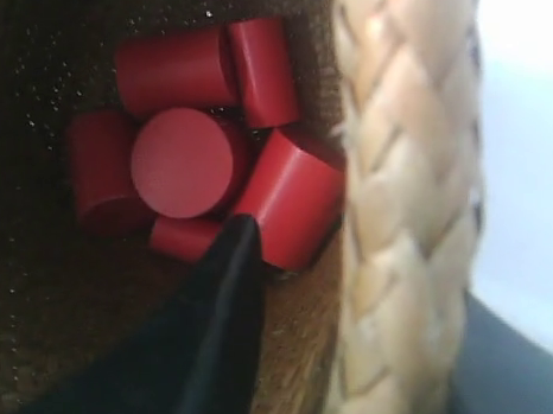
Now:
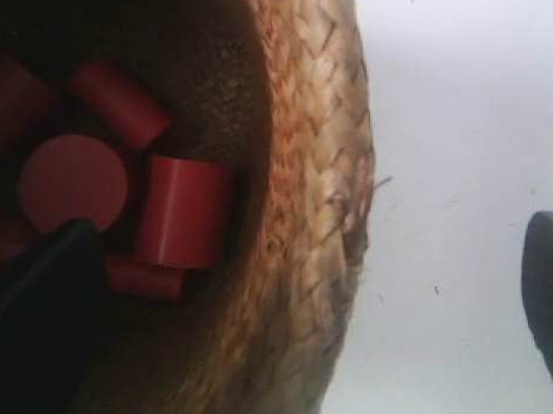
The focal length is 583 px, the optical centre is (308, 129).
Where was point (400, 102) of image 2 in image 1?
out of view
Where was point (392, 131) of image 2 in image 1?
out of view
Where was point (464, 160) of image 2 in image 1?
out of view
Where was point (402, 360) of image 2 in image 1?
out of view
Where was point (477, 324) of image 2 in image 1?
out of view
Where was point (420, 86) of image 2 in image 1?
out of view
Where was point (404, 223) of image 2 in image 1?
out of view
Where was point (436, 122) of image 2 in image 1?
out of view
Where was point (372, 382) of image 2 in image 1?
out of view
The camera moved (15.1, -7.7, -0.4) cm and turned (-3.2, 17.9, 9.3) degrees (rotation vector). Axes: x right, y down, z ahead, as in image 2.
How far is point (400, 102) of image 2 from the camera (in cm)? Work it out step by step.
Same point in image 1: out of view, so can't triangulate
Depth ≈ 36.9 cm
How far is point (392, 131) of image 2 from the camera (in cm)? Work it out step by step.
Same point in image 1: out of view, so can't triangulate
Depth ≈ 36.6 cm
